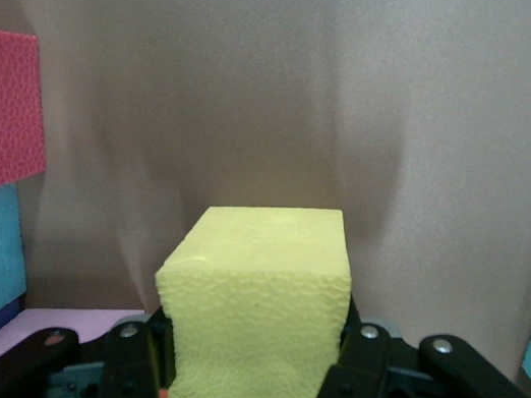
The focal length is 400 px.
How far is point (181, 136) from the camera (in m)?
0.172
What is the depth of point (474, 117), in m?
0.162
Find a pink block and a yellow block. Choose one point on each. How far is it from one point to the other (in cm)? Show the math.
Pink block: at (3, 145), depth ≈ 15.3 cm
Yellow block: at (253, 287), depth ≈ 11.9 cm
Difference across the image ≈ 11.0 cm
Depth difference = 15.3 − 11.9 = 3.4 cm
Straight-line distance = √(difference across the image² + depth difference²) = √(11.0² + 3.4²) = 11.5 cm
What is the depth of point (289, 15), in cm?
16.0
